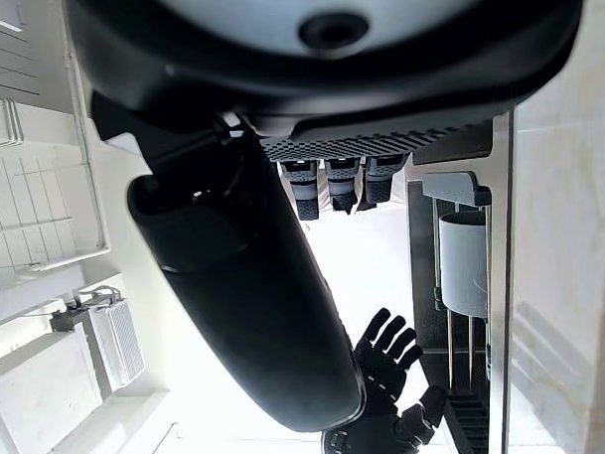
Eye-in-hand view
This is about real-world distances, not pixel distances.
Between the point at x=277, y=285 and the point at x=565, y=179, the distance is 0.19 metres.
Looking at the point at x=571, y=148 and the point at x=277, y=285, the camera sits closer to the point at x=277, y=285.
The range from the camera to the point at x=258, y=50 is 0.04 metres.
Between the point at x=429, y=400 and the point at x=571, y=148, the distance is 0.27 metres.
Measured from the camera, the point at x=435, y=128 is 0.06 metres away.
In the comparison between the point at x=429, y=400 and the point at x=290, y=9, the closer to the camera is the point at x=290, y=9.
